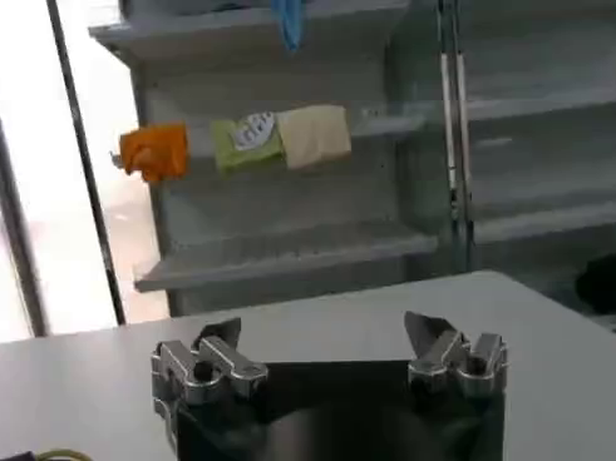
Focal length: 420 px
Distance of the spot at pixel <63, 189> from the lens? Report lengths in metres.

1.76 meters.

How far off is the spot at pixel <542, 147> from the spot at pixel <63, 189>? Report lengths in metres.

1.95 meters.

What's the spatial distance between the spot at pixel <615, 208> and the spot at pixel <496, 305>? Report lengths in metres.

1.07 meters.

